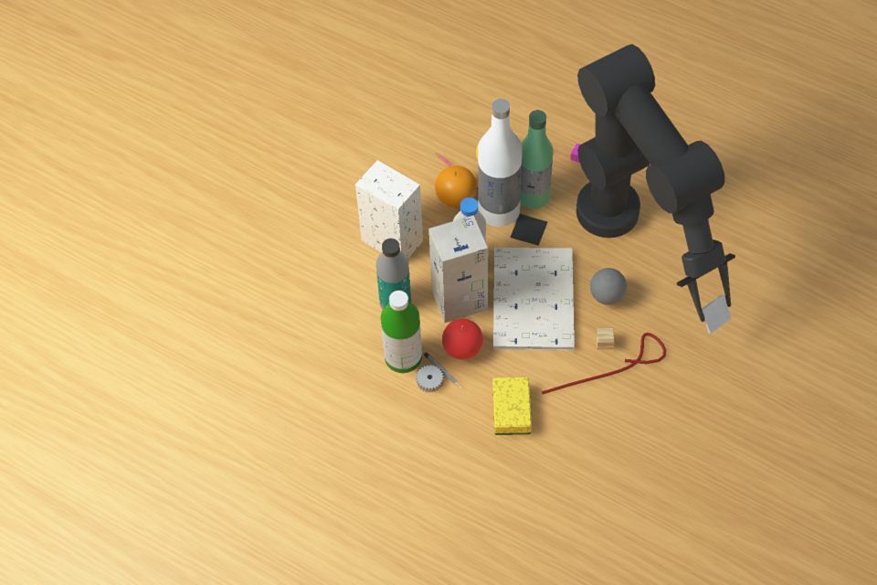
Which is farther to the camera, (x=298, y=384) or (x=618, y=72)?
(x=298, y=384)

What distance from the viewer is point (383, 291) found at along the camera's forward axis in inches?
108.42

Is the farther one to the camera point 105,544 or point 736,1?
point 736,1

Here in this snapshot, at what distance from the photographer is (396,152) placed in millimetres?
2998

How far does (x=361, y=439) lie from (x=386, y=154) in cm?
59.2

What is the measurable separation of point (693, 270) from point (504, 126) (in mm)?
395

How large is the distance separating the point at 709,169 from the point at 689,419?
42.8cm

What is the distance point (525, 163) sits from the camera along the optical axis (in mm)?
2817

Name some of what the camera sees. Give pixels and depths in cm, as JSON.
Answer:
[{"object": "bottle", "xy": [401, 334], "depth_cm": 263.7}, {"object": "sponge", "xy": [512, 406], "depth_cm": 267.6}]

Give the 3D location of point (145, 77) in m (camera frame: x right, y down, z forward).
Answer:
(-0.565, -0.415, 3.106)

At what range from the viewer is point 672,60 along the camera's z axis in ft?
10.168

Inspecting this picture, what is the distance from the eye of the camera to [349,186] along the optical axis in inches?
116.51

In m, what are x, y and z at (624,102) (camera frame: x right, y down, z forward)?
(0.299, -0.304, 2.585)

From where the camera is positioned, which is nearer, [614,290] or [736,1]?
[614,290]

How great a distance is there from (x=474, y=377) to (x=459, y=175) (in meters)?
0.382

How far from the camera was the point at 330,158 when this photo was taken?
9.821ft

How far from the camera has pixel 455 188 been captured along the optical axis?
113.12 inches

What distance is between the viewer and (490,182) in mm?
2795
